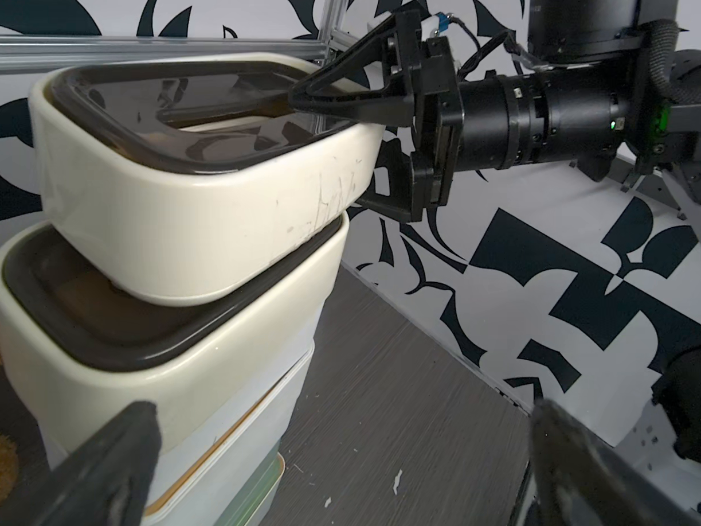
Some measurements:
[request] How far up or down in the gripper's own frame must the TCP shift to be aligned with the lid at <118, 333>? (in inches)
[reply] Go 1.1 inches down.
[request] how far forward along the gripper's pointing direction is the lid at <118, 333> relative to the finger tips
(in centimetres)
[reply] It's 5.7 centimetres.
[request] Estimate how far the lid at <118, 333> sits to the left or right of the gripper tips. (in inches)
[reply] Approximately 3.5 inches to the left.
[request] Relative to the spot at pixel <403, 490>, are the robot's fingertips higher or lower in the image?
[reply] The robot's fingertips are higher in the image.
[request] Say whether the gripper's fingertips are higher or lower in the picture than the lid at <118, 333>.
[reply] The gripper's fingertips are lower in the picture.
